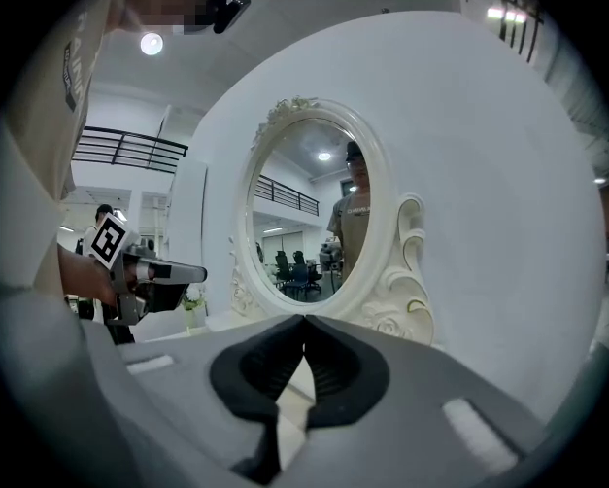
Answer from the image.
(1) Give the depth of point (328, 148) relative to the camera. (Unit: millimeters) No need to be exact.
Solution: Approximately 359 mm.
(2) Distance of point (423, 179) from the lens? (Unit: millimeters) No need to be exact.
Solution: It's about 217 mm away.
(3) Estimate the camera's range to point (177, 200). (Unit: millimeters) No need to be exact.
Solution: 899 mm, roughly.
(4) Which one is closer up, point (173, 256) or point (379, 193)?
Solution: Point (379, 193) is closer to the camera.
